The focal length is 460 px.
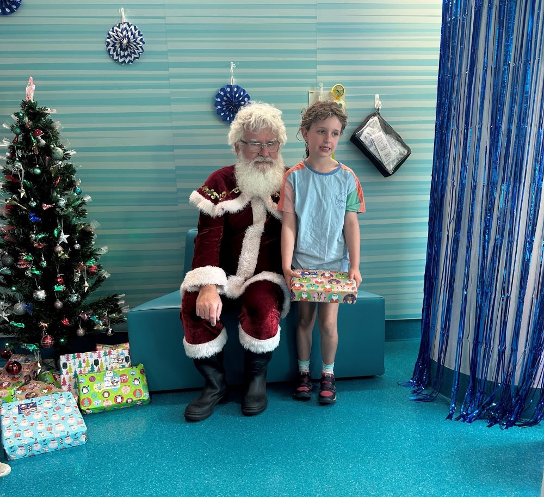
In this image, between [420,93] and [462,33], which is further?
[420,93]

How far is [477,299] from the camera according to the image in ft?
6.93

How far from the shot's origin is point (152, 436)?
2.04 metres

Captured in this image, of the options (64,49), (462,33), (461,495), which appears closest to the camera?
(461,495)

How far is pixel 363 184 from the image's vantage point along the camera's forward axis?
10.1 ft

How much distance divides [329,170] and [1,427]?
6.18 feet

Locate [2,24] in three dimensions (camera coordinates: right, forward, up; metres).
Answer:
(-1.59, 2.71, 1.32)

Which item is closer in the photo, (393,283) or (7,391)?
(7,391)

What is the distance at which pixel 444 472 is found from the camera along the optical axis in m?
1.76

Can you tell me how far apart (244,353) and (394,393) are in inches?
32.0

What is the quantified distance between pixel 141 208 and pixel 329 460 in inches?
75.8

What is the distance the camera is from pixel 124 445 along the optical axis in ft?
6.48

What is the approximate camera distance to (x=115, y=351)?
98.0 inches

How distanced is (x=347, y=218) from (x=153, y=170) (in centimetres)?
136

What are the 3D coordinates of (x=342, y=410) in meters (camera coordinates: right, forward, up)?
(0.35, 2.24, -0.79)

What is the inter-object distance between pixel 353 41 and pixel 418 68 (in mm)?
462

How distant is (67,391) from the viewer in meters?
2.33

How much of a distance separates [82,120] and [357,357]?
2.18 m

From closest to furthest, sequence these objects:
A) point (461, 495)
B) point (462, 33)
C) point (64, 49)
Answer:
1. point (461, 495)
2. point (462, 33)
3. point (64, 49)

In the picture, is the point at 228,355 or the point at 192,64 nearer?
the point at 228,355

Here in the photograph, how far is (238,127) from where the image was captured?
2312mm

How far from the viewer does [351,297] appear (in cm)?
210

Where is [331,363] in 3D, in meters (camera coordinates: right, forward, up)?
(0.31, 2.38, -0.60)
